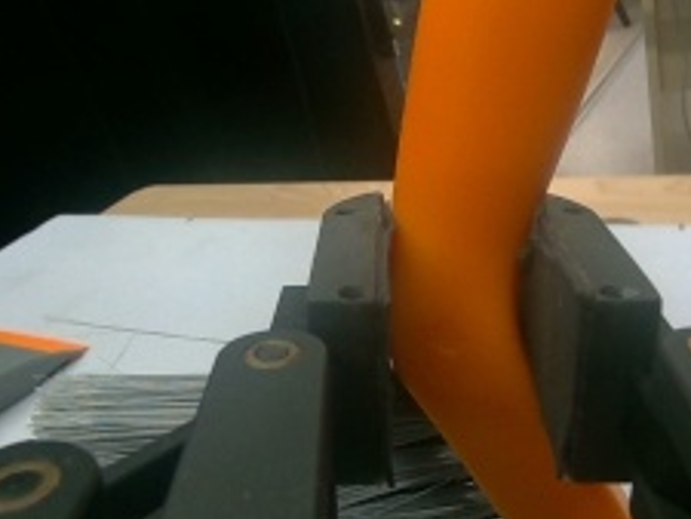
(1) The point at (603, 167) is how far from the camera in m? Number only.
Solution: 1.90
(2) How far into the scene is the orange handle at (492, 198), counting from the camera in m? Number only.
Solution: 0.08
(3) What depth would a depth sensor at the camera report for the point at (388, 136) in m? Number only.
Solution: 1.64
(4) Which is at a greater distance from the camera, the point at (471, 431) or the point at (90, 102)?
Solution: point at (90, 102)
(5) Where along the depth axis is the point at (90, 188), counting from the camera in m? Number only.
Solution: 1.47
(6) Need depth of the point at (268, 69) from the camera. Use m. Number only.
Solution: 1.53
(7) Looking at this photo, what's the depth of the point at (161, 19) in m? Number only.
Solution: 1.45
